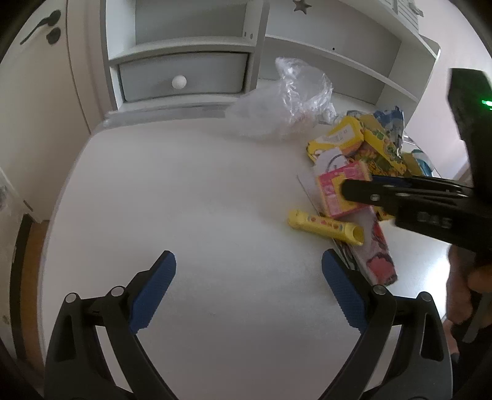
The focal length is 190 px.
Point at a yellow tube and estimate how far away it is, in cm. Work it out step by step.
Position in the image: (325, 226)
Edge pixels: (323, 237), (329, 217)
Size in the image = √((329 - 323)² + (237 - 217)²) = 21 px
Actual size ≈ 1.9 cm
Distance = focal length · actual size / size in the image = 190 · 1.9 / 21 = 17.2 cm
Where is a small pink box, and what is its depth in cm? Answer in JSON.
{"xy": [333, 191], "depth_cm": 16.5}
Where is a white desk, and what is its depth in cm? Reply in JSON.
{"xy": [215, 200], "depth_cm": 17.8}
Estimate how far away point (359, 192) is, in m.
0.132
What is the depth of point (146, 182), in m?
0.179
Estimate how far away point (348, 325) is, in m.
0.118
